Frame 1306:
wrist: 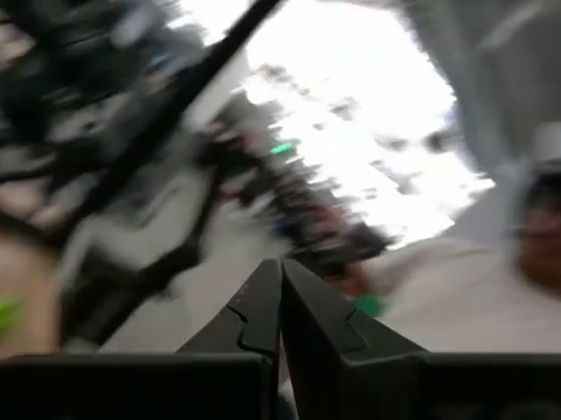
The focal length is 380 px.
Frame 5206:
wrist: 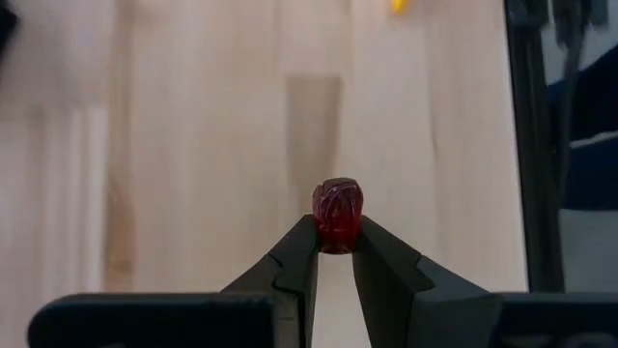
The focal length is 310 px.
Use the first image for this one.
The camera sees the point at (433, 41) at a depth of 11.0ft.
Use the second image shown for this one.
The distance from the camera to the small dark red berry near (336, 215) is 0.3ft.
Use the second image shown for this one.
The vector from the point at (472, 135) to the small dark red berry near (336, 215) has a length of 0.4ft.
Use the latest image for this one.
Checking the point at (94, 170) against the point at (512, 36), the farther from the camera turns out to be the point at (512, 36).
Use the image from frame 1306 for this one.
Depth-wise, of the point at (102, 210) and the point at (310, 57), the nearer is the point at (102, 210).
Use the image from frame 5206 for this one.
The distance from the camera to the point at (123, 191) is 0.5ft.
